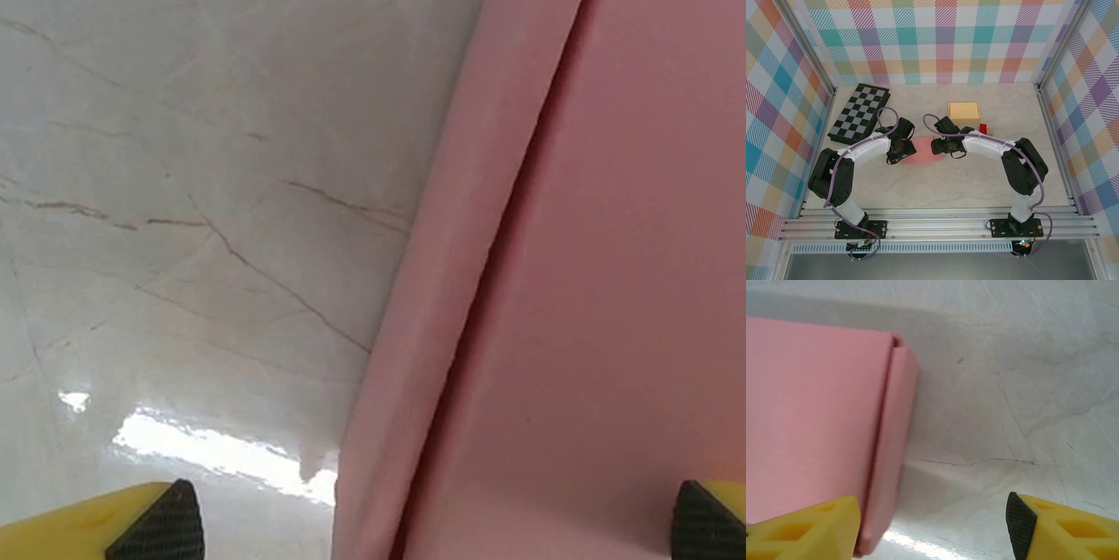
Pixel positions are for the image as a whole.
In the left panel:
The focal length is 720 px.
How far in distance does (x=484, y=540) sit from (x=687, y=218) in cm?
5.0

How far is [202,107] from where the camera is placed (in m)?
0.12

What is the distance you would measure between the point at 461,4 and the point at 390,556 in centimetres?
8.7

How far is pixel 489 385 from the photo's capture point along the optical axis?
9.1 cm

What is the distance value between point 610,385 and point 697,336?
0.53 inches

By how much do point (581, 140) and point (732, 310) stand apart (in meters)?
0.03

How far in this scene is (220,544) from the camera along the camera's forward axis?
0.14m

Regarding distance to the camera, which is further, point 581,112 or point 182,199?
point 182,199

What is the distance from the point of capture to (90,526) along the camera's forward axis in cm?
8.0

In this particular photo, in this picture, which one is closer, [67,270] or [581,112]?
[581,112]

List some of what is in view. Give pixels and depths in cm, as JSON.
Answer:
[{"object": "box", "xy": [730, 266], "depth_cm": 9.0}]

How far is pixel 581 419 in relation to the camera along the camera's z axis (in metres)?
0.09

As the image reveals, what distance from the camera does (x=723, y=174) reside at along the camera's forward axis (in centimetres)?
8.8

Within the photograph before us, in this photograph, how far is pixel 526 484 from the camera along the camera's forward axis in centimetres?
9.4

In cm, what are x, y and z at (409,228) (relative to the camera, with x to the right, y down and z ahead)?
(0.7, -0.9, 12.8)

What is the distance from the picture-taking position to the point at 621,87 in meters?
0.09

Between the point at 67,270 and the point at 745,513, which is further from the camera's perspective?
the point at 67,270

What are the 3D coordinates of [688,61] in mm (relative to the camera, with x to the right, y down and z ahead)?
(40, -28, 85)
